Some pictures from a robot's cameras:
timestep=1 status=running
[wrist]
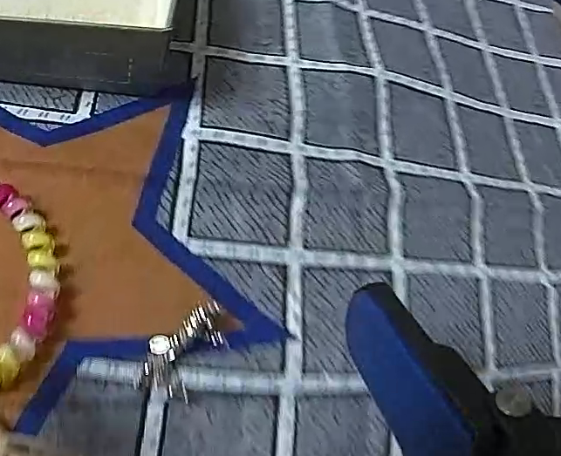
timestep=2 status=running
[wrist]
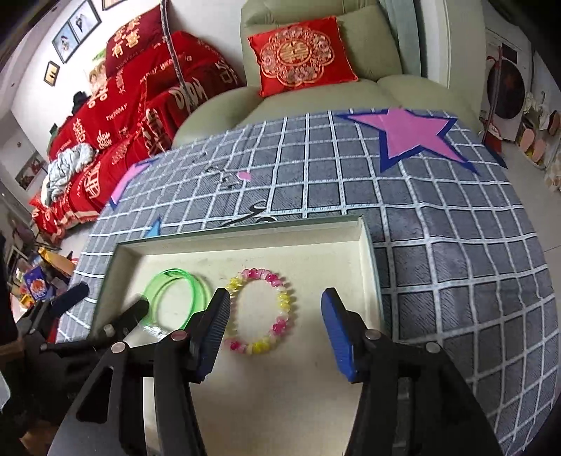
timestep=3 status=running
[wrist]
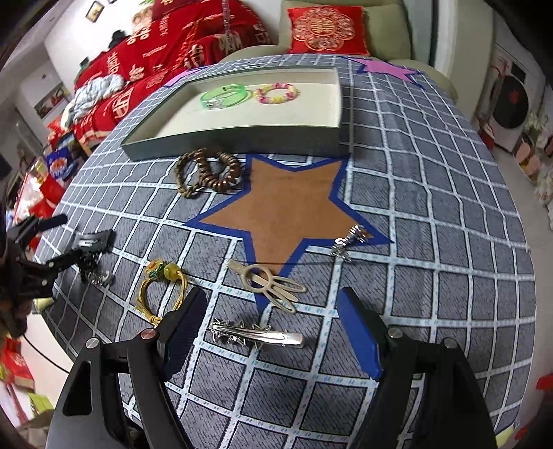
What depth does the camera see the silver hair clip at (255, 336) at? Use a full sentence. The distance between the lens and the silver hair clip at (255, 336) is 122 mm.
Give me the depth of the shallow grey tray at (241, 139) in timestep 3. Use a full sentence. The shallow grey tray at (241, 139) in timestep 3 is at a depth of 194 mm.
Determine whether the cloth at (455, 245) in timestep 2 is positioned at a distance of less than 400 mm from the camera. Yes
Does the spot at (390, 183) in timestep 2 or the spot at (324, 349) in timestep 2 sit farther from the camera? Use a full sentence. As for the spot at (390, 183) in timestep 2 and the spot at (324, 349) in timestep 2, the farther away is the spot at (390, 183) in timestep 2.
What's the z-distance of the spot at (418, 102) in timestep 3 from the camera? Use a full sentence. The distance from the camera to the spot at (418, 102) in timestep 3 is 242 mm.
